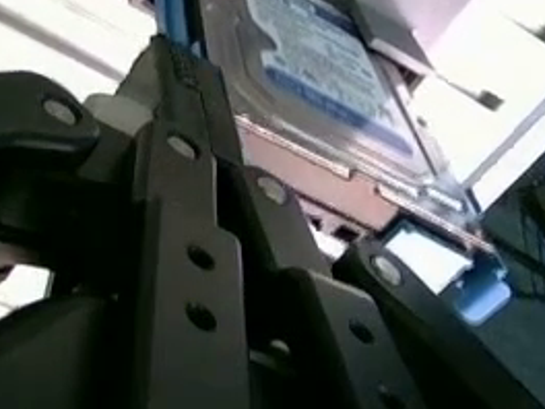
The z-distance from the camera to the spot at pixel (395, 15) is 37.2 centimetres.
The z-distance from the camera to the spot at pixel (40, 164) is 10.8 centimetres.
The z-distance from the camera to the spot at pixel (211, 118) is 14.3 centimetres.
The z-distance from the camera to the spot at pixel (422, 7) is 37.1 centimetres.
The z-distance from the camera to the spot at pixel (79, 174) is 11.2 centimetres.
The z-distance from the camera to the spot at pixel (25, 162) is 10.6 centimetres.
